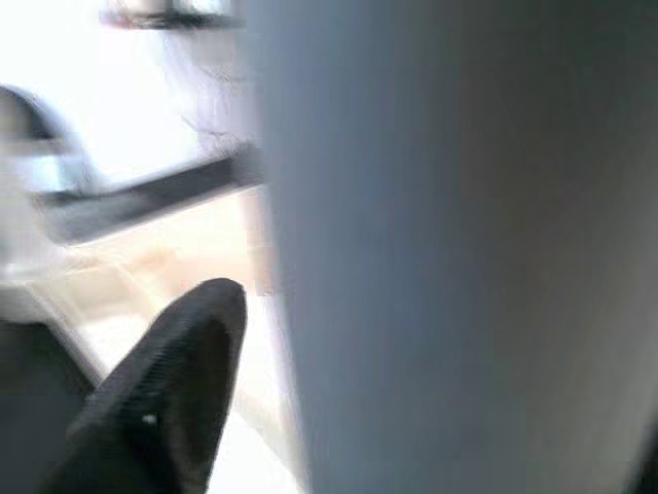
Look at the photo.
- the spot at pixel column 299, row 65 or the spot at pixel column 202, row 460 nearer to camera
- the spot at pixel column 299, row 65
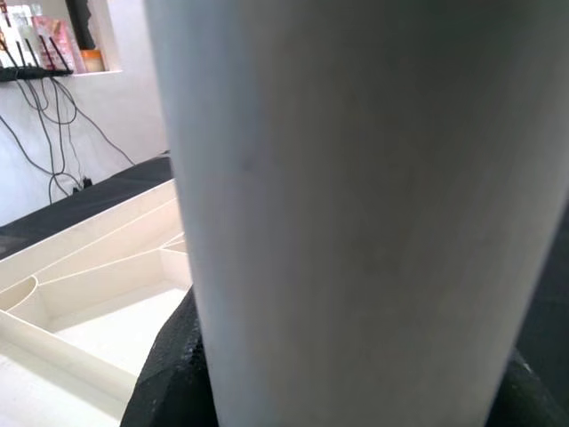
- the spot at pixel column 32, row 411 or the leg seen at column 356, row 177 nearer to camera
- the leg seen at column 356, row 177
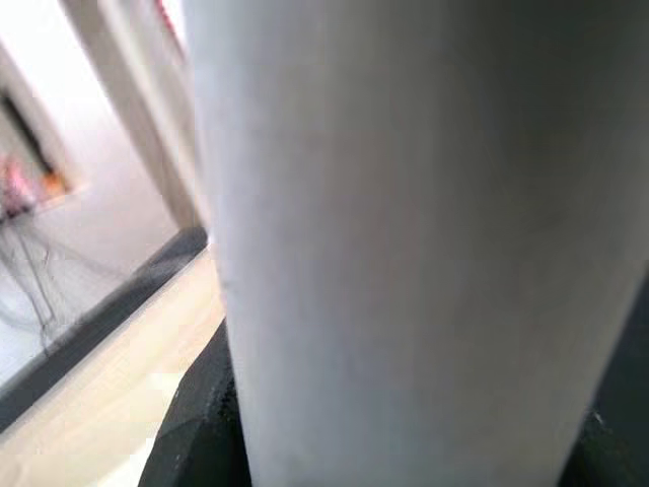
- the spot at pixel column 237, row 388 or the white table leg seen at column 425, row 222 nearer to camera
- the white table leg seen at column 425, row 222
